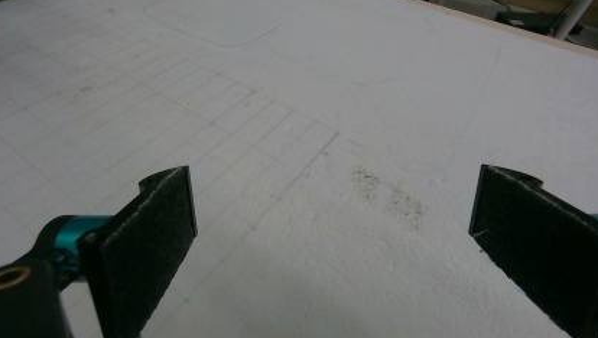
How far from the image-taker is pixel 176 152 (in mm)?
206

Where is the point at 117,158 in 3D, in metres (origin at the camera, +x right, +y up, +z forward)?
(-0.116, 0.007, 0.200)

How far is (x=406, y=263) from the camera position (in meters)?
0.16

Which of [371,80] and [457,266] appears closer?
[457,266]

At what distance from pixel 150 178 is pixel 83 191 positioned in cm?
13.2

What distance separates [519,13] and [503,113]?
7.118ft

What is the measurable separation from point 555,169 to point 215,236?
0.743 feet

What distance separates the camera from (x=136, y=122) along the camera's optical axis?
223 mm

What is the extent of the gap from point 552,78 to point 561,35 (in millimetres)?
1655

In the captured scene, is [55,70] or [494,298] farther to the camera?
[55,70]

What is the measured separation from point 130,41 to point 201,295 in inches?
10.18

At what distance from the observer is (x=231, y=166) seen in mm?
200

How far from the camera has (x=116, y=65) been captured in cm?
26.6

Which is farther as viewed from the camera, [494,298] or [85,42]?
[85,42]

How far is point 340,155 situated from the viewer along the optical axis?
211 millimetres

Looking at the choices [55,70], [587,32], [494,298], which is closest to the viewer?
[494,298]

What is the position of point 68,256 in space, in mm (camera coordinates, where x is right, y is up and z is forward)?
(-47, -18, 64)

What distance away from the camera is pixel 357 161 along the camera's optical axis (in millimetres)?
208

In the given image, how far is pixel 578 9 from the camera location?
1.38 m

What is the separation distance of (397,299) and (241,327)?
7.4cm

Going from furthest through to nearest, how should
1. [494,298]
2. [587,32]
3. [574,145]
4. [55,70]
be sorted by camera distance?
[587,32] → [55,70] → [574,145] → [494,298]

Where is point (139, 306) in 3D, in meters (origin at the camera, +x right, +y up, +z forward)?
(-0.034, -0.030, 0.067)

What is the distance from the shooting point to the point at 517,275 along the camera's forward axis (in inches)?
3.09
